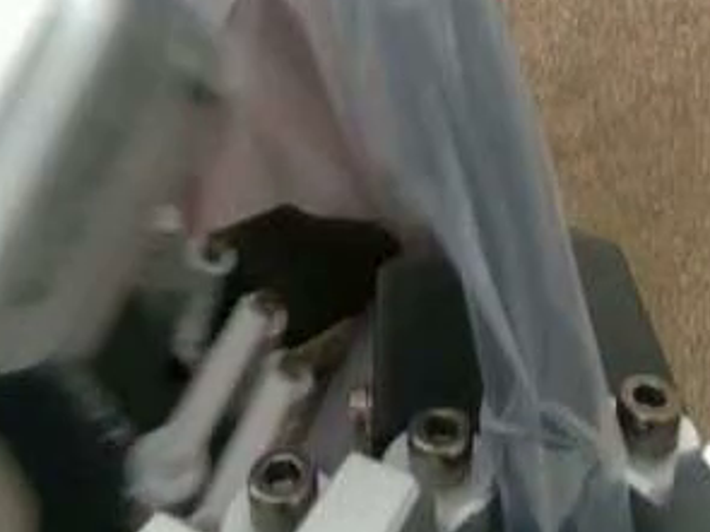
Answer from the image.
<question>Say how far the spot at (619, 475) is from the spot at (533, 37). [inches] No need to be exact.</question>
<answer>15 in or so.</answer>
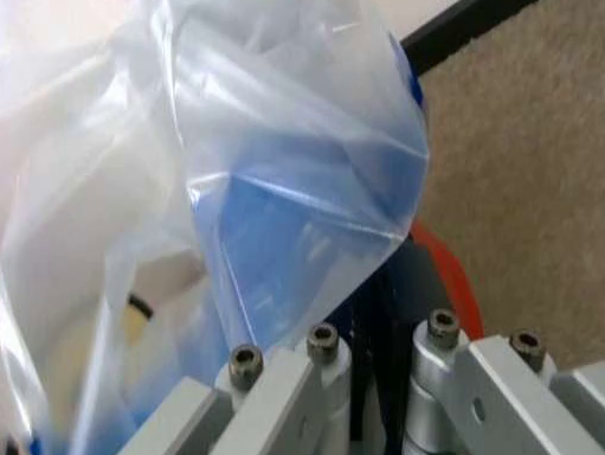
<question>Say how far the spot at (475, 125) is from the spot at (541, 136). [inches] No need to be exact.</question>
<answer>3 in or so.</answer>
